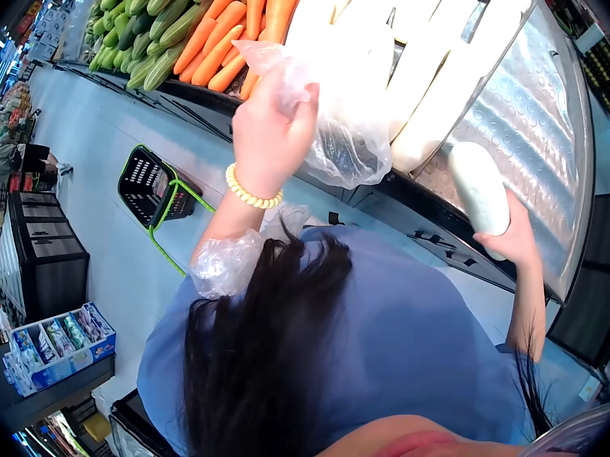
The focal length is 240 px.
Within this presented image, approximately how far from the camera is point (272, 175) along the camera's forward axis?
0.209 m

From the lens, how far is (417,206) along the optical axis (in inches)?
19.83

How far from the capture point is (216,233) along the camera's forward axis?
25.8 cm

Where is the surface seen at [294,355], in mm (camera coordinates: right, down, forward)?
(-7, 89, 147)

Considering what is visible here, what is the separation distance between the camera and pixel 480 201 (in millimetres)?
225

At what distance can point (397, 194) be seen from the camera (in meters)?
0.512

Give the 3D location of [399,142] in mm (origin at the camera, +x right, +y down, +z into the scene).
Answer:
(178, -160, 394)

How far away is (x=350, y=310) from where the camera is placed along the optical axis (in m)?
0.182

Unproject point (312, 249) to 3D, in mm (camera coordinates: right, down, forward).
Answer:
(8, 22, 249)

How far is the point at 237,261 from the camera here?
0.224 m

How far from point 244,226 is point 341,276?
4.49 inches

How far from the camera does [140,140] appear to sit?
1602 millimetres

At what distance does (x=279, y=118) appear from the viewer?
0.177 m
